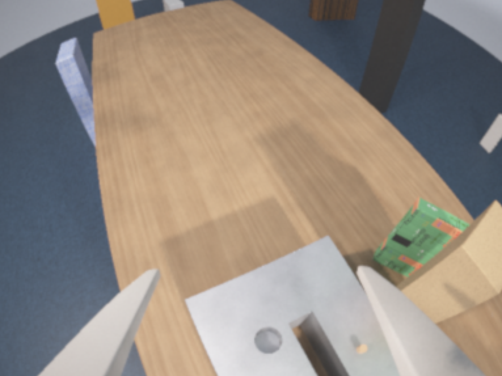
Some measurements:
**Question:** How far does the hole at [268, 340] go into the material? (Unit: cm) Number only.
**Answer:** 3

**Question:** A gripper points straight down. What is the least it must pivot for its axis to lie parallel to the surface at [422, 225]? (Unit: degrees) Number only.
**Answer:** 0

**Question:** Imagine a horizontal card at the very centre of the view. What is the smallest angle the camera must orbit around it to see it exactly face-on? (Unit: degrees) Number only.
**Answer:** 37

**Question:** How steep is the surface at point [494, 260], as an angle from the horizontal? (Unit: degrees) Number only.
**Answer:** 0

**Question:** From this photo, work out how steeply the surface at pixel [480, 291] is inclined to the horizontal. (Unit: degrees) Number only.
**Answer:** 90

